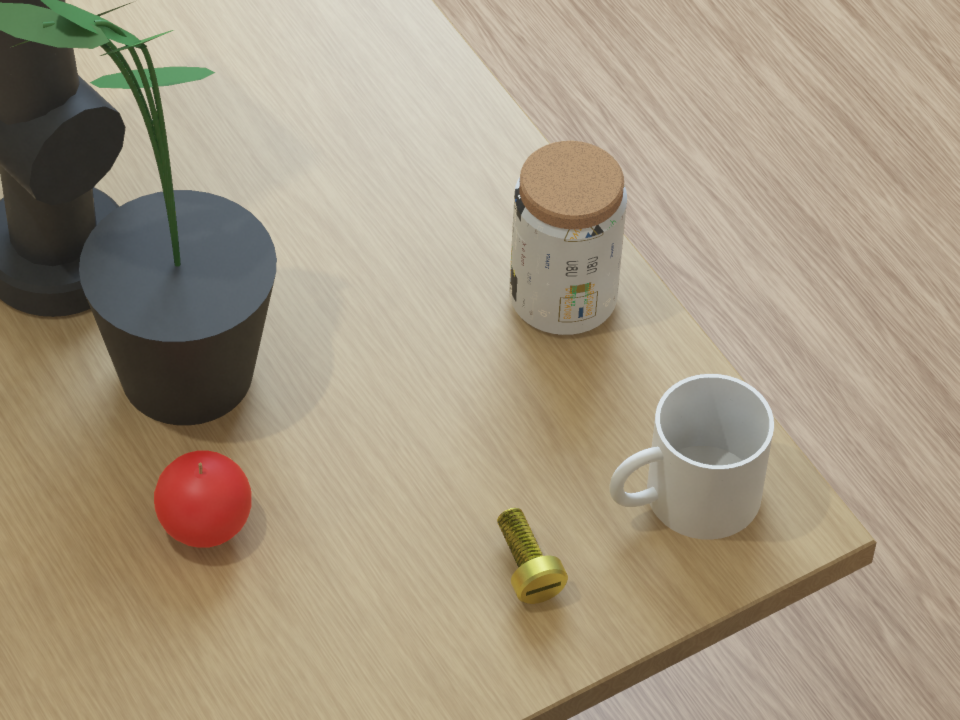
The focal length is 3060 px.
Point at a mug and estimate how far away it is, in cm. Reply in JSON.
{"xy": [704, 457], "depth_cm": 220.1}
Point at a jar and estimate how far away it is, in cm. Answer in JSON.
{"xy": [567, 237], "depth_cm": 217.8}
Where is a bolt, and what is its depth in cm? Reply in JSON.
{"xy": [532, 565], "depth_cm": 210.0}
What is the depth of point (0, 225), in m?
2.277
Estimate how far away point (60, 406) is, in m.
2.219
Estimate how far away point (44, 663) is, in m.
2.085
